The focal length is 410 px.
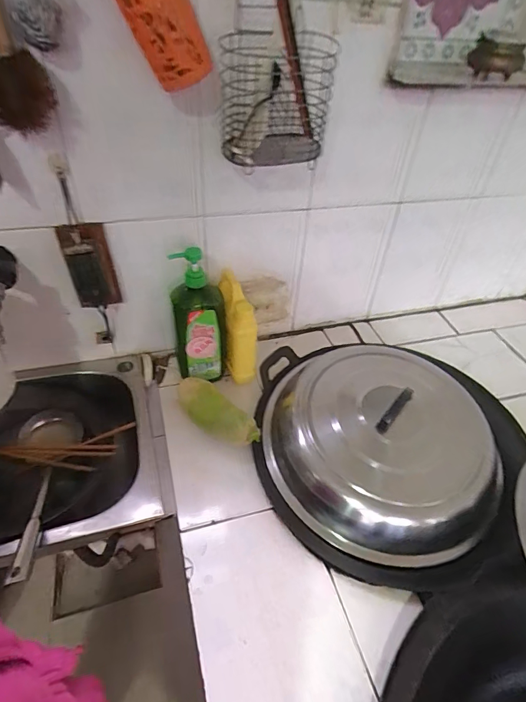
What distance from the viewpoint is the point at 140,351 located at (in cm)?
87.2

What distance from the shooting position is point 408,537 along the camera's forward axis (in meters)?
0.635

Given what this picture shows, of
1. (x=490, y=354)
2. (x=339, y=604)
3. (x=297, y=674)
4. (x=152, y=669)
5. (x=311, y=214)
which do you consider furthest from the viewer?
(x=152, y=669)

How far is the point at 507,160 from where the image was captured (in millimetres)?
848

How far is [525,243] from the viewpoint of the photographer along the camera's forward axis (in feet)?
3.382

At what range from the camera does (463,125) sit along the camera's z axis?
30.90 inches

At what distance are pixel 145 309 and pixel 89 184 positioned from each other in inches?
9.49

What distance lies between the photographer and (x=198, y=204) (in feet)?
2.281

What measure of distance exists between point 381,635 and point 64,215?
761 mm

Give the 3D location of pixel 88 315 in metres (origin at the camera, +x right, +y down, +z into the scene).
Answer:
(-0.328, -0.066, 0.775)

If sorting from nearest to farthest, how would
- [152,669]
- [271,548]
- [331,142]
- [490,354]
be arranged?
[271,548]
[331,142]
[490,354]
[152,669]

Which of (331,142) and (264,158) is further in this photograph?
(331,142)

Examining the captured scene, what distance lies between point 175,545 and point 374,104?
1334 millimetres

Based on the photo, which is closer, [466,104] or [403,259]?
[466,104]

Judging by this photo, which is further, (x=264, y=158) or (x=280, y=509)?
(x=280, y=509)

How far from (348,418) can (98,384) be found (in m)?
0.502

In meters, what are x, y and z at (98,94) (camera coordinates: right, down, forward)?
(-0.213, -0.331, 0.533)

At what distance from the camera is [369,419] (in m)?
0.761

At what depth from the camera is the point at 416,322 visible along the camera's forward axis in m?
1.043

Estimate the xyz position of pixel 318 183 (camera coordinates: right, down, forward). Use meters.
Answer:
(0.100, -0.301, 0.739)

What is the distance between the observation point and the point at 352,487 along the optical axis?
67.6 cm

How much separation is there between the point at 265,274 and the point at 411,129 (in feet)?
1.247

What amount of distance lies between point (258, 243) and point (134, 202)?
0.245 m
